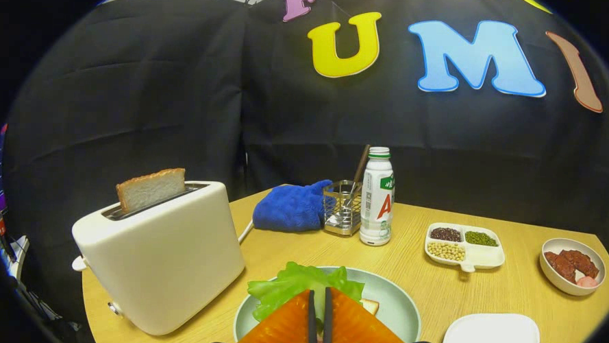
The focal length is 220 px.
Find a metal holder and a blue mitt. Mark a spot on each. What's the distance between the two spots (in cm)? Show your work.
Metal holder: pixel (343, 206), depth ≈ 45.4 cm
Blue mitt: pixel (292, 208), depth ≈ 49.1 cm
Offset in the image plane ≈ 10.9 cm
Depth offset = 49.1 − 45.4 = 3.7 cm
Total distance = √(offset in the image plane² + depth offset²) = √(10.9² + 3.7²) = 11.5 cm
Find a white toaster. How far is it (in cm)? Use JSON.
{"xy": [165, 263], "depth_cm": 19.2}
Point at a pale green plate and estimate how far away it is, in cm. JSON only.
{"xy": [398, 304], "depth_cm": 23.8}
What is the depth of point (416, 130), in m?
0.530
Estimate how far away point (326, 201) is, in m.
0.470
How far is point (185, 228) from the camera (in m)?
0.222
